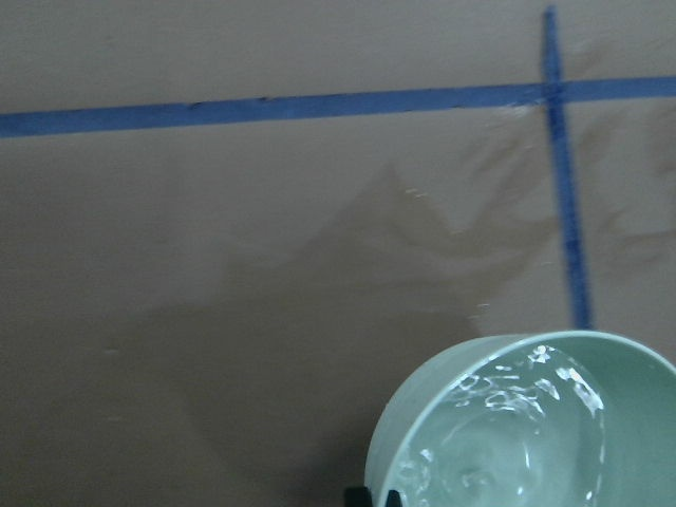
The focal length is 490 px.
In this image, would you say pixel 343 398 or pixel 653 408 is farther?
pixel 343 398

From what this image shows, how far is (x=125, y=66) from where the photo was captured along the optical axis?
0.668 feet

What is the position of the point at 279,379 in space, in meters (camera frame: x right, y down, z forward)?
(-0.025, 0.053, 0.212)

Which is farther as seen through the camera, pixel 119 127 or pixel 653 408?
pixel 119 127

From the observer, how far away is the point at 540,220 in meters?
0.227

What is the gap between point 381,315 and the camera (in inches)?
8.60

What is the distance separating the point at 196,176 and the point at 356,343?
100 mm

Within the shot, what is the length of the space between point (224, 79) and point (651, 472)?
0.229 metres

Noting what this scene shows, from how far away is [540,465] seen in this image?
0.654 feet

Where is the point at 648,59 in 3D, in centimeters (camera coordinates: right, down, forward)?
(14.7, -9.3, 23.1)

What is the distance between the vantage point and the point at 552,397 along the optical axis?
19.4 cm

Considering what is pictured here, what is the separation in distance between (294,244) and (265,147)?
4.4 cm

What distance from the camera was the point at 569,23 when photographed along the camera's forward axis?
22.6 centimetres

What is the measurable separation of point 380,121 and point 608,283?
131 mm

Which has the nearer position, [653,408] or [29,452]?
[653,408]

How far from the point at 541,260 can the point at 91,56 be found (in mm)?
215

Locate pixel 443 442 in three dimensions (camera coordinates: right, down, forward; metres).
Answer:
(0.041, 0.073, 0.192)

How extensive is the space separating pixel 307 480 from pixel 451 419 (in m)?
0.069

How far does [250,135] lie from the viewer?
21.1 centimetres

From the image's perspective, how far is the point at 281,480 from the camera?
0.693ft

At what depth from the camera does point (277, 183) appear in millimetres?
213
